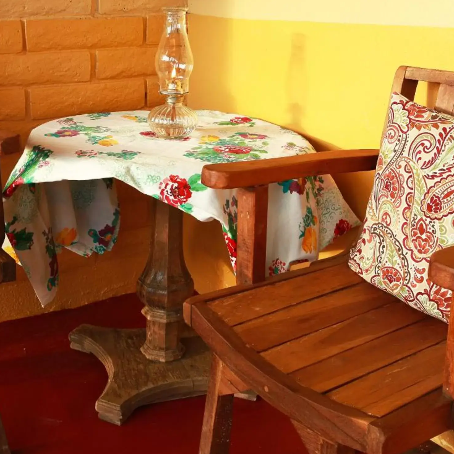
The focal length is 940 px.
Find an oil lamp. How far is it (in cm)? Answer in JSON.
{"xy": [173, 79], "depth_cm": 214.2}
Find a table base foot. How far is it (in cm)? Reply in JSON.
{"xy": [140, 370], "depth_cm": 215.6}
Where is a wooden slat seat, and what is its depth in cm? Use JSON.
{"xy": [340, 350], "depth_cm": 153.6}
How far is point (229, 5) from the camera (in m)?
2.387
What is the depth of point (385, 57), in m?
1.939
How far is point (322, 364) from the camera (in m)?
1.501
